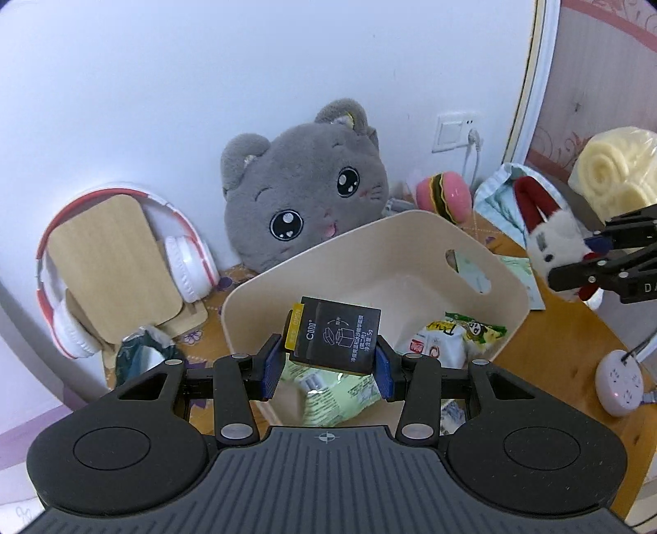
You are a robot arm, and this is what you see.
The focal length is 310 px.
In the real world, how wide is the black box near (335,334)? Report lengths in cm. 3.9
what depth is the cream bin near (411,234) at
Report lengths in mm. 396
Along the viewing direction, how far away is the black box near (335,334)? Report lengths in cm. 12.9
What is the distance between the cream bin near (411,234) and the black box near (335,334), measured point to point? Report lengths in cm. 29.8
